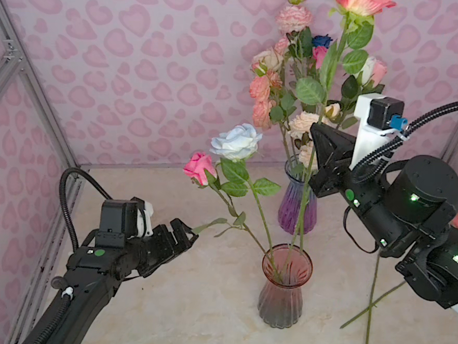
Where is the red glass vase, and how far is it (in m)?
(286, 268), 0.815 m
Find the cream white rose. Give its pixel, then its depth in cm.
(273, 62), 85.5 cm
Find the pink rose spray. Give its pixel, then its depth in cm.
(269, 102), 83.9 cm
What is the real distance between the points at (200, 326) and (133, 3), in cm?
76.1
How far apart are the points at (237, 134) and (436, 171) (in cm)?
32.2
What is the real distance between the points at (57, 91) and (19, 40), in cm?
15.9
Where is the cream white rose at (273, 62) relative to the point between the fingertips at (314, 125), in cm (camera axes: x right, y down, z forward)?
-3.5, -19.4, 29.0
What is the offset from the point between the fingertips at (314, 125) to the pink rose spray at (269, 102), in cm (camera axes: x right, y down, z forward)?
-4.5, -10.2, 27.4
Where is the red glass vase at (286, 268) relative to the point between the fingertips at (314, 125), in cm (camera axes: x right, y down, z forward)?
-1.1, 25.3, 25.0
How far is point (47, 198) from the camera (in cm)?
114.9
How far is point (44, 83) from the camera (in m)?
1.039
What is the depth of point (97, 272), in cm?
56.5
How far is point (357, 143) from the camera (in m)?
0.475
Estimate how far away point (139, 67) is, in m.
1.017
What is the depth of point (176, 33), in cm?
95.1
